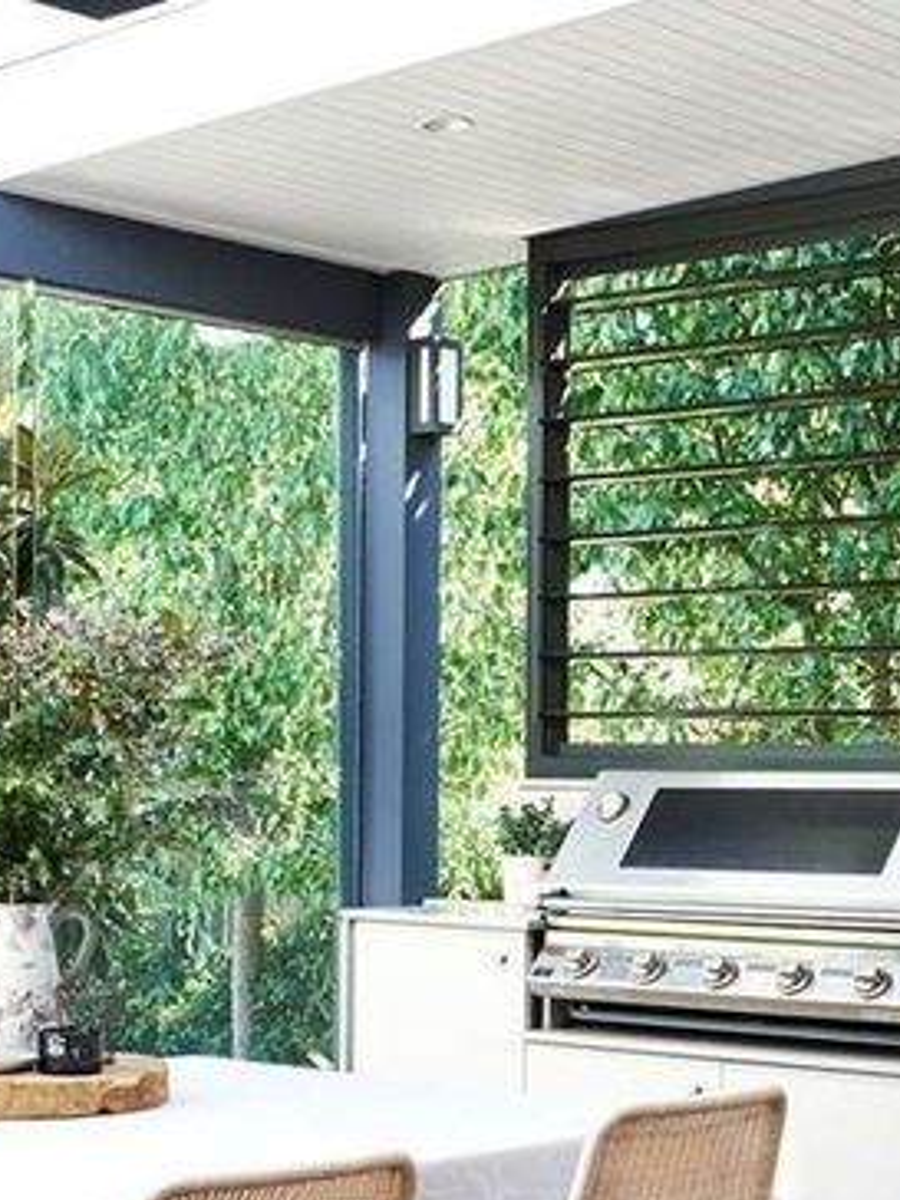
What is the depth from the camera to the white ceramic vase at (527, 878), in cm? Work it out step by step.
Edges: (523, 855), (523, 908)
Real span across the view ≈ 12.0 cm
Span in the image = 908 - 855 = 53 px
Focal length ≈ 2670 px
Distance from the camera = focal length × real span / span in the image = 2670 × 12.0 / 53 = 604.5 cm
